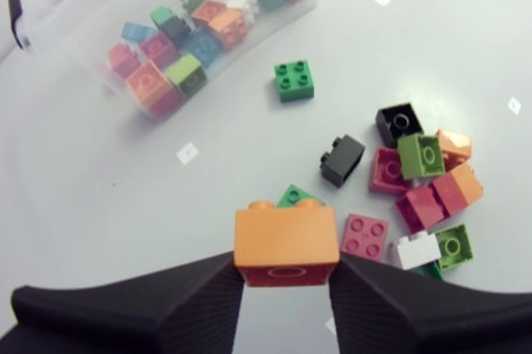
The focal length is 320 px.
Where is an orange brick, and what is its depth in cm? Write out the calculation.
Position in the image: (286, 242)
Edge pixels: (234, 246), (337, 240)
Size in pixels = sqrt((337 - 234)**2 + (246 - 240)**2) = 103 px
Physical size ~ 3.2 cm
Distance from the camera = focal length * physical size / size in pixels = 320 * 3.2 / 103 = 9.9 cm
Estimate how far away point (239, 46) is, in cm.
29.3
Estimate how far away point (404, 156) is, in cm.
22.5
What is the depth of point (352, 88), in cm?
28.8
